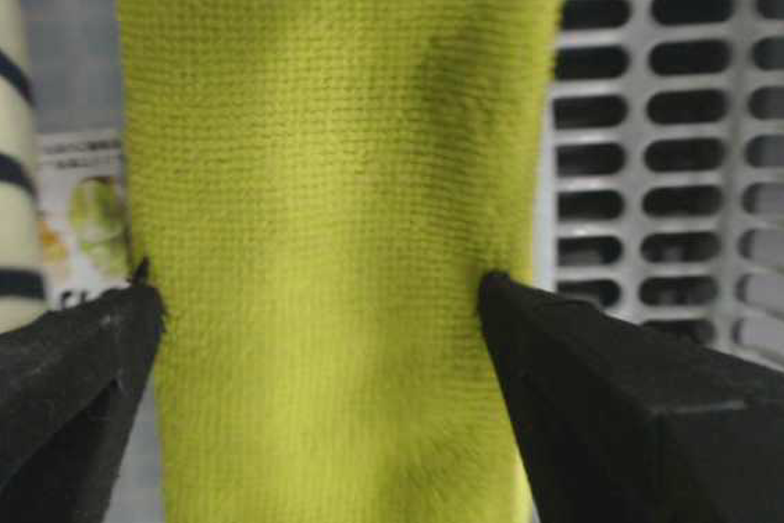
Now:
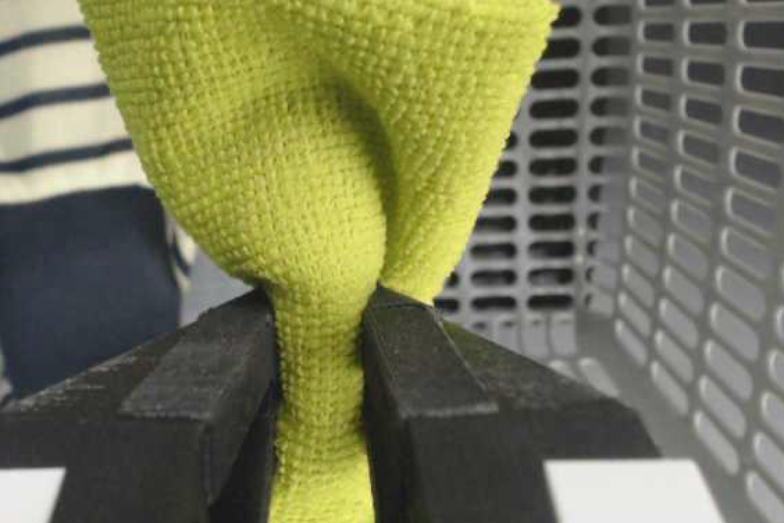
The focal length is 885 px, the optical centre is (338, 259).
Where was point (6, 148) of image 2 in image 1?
out of view
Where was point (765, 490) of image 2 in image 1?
out of view
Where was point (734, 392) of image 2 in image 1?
out of view
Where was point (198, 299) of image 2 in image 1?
hidden
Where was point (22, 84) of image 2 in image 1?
out of view
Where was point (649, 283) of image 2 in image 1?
out of view
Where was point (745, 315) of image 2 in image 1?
out of view
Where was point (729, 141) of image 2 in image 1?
out of view
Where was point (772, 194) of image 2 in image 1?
out of view
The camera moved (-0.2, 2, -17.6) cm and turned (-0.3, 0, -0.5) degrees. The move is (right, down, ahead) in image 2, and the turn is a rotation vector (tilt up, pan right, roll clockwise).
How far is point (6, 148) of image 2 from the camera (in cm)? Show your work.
Same point in image 1: out of view, so can't triangulate
Depth by eye ≈ 31.4 cm
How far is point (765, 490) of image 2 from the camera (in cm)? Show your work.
Same point in image 1: out of view, so can't triangulate
Depth by eye ≈ 34.9 cm
